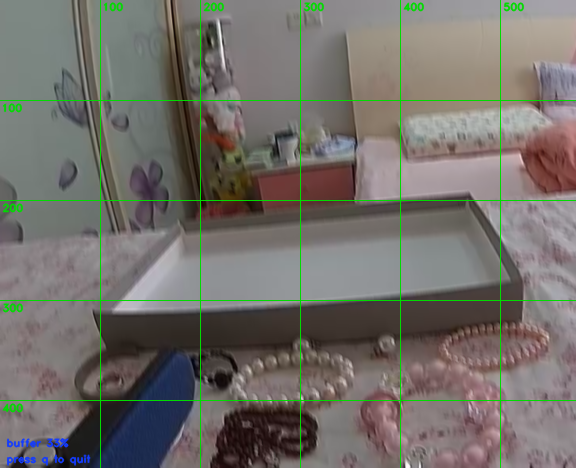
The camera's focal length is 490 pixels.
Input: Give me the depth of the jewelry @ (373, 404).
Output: The range from the camera to the jewelry @ (373, 404) is 0.272 m.
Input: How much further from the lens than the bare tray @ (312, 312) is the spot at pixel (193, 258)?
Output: The offset in depth of the spot at pixel (193, 258) relative to the bare tray @ (312, 312) is 0.205 m.
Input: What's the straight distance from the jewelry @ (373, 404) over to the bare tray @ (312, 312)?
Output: The actual distance between the jewelry @ (373, 404) and the bare tray @ (312, 312) is close to 0.081 m.
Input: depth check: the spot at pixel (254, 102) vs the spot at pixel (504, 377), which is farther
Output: Of the spot at pixel (254, 102) and the spot at pixel (504, 377), the one farther from the camera is the spot at pixel (254, 102).
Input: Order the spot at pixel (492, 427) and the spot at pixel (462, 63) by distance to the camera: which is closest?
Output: Weighing the spot at pixel (492, 427) against the spot at pixel (462, 63) for camera distance, the nearer is the spot at pixel (492, 427).
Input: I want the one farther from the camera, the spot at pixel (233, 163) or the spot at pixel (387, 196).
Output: Between the spot at pixel (233, 163) and the spot at pixel (387, 196), the more distant from the lens is the spot at pixel (233, 163).
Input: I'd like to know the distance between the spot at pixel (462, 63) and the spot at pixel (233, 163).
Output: In the real scene, the spot at pixel (462, 63) and the spot at pixel (233, 163) are separated by 1.225 m, point to point.
